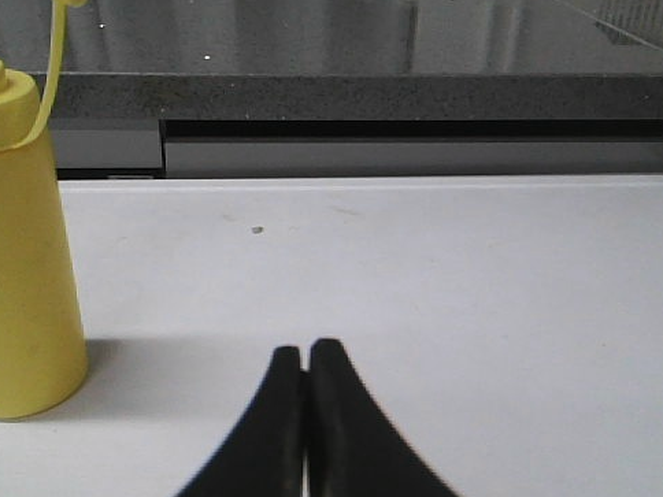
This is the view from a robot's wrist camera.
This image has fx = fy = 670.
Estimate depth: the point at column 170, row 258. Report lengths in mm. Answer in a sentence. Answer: The scene depth at the point at column 170, row 258 is 477 millimeters.
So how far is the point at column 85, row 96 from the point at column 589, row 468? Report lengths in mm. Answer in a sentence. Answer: Taking depth into account, the point at column 85, row 96 and the point at column 589, row 468 are 441 millimeters apart.
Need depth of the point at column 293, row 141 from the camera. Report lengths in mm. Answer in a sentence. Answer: The point at column 293, row 141 has a depth from the camera of 588 millimeters.
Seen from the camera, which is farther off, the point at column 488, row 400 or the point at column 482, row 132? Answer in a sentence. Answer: Checking the point at column 488, row 400 against the point at column 482, row 132, the farther from the camera turns out to be the point at column 482, row 132.
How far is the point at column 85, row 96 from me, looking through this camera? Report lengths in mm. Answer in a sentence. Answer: Measured from the camera, the point at column 85, row 96 is 534 millimeters away.
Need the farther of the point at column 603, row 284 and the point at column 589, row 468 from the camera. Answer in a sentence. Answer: Comparing the point at column 603, row 284 with the point at column 589, row 468, the object at greater depth is the point at column 603, row 284.
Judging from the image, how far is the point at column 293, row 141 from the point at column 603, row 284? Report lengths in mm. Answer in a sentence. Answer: The point at column 603, row 284 lies at a distance from the point at column 293, row 141 of about 274 millimeters.
